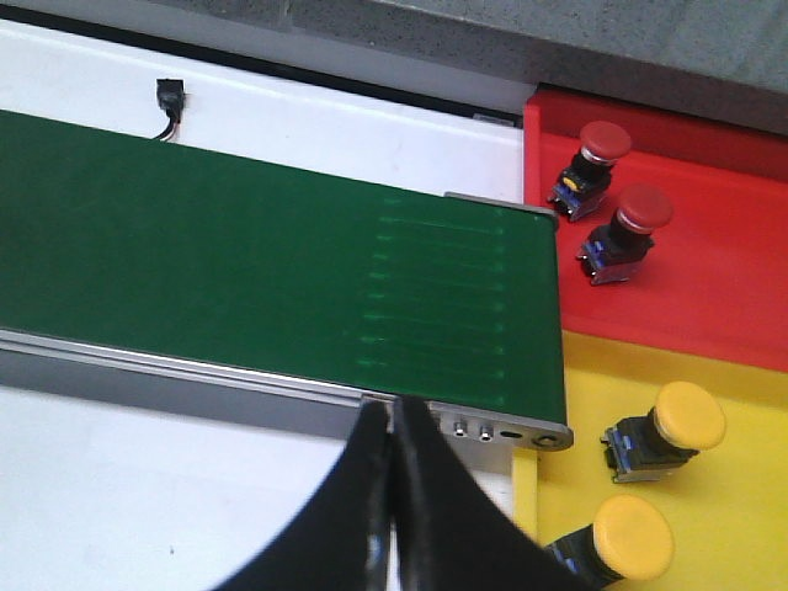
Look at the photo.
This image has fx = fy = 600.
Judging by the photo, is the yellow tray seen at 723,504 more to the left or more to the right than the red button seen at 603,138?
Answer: Right.
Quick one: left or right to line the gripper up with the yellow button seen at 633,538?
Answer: Right.
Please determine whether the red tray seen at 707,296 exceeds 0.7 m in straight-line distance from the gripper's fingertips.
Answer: No.
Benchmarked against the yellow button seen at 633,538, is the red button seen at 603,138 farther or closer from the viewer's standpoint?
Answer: Farther.
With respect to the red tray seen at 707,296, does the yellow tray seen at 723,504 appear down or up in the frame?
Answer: Down.
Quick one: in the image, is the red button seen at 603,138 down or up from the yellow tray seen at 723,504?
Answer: Up.
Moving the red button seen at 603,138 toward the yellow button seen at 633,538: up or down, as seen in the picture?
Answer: Down.
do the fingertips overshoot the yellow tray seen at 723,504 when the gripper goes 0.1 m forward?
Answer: No.
